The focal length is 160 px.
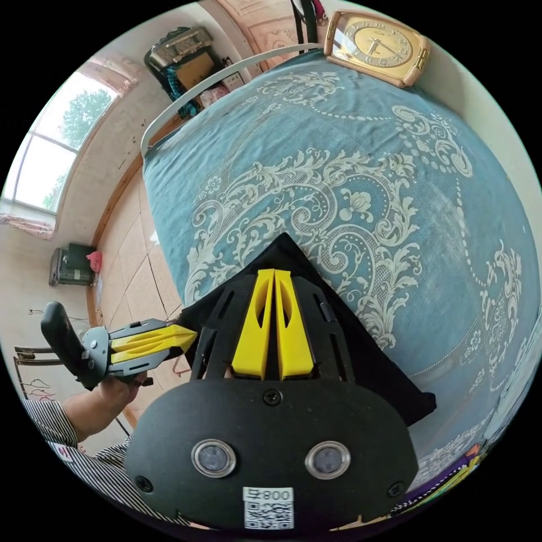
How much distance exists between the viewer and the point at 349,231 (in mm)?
234

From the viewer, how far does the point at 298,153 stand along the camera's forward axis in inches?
10.42

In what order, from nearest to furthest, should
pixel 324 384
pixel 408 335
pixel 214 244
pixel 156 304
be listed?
pixel 324 384
pixel 408 335
pixel 214 244
pixel 156 304

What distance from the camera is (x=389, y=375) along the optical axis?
171 mm

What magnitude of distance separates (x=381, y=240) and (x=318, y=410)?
0.852ft

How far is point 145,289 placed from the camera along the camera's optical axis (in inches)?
51.81

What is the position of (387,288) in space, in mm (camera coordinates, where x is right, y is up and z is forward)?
(179, -19, 212)

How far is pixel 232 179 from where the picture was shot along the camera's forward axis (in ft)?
0.986

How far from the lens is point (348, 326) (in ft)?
0.665

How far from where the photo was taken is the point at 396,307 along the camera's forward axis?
205 mm

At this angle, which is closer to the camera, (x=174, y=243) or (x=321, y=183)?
(x=321, y=183)

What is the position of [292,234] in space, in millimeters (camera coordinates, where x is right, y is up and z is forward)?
(31, 70, 259)

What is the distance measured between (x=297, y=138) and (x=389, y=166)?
20.2 centimetres

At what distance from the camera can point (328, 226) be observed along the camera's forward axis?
244 millimetres

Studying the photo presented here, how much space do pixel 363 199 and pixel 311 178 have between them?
10.0 cm

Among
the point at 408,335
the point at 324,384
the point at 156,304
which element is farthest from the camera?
the point at 156,304

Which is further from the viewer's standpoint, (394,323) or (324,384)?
(394,323)

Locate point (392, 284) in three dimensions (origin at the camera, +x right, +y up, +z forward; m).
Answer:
(0.188, -0.013, 0.210)

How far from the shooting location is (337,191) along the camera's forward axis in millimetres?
241

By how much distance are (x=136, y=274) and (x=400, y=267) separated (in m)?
2.091

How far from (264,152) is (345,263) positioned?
11.39 inches

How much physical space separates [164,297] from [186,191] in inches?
48.78
